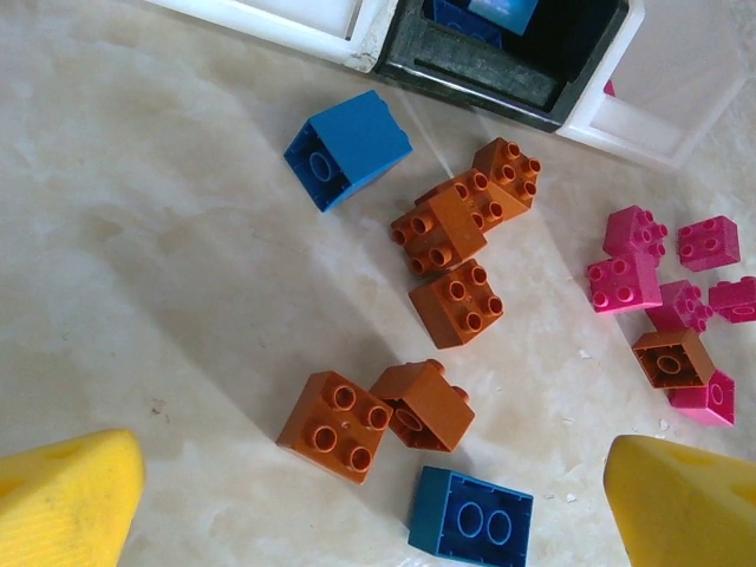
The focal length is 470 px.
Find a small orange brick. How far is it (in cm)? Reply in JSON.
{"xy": [457, 306], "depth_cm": 21.2}
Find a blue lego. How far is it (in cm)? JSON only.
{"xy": [350, 142], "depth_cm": 18.8}
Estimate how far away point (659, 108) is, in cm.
32.3
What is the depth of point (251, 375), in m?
0.179
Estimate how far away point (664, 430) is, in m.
0.296
